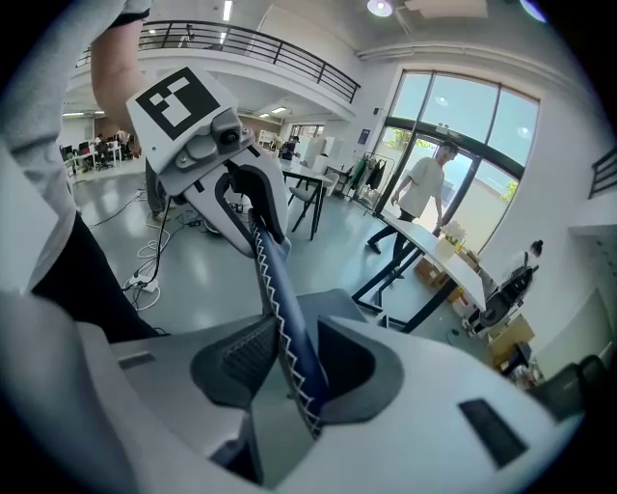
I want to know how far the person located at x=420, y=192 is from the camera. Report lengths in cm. It's about 145.6 cm away.
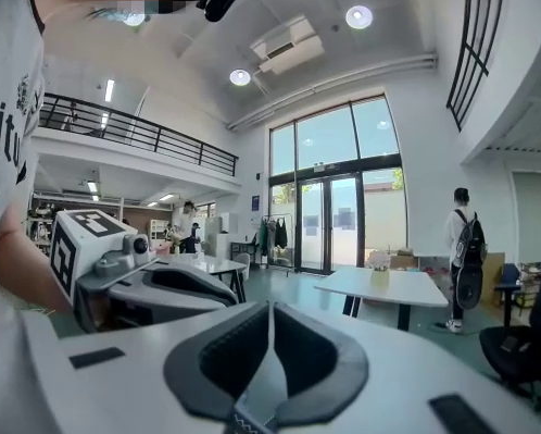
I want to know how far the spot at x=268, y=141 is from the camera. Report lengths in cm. It's about 489.5 cm away.
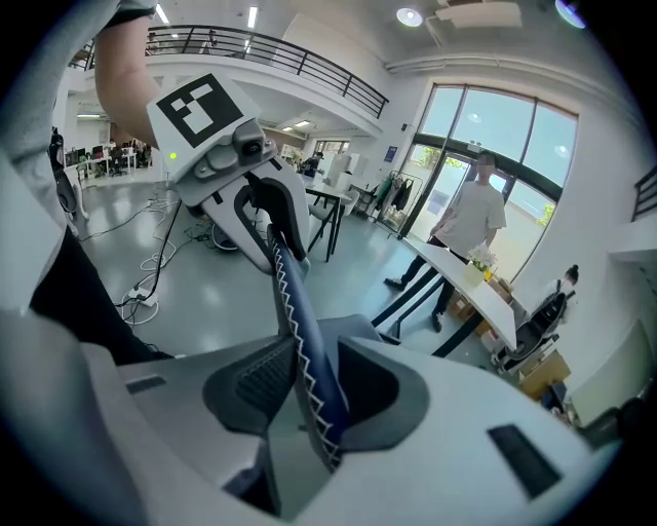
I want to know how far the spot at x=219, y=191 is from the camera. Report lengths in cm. It's about 11.0 cm away.
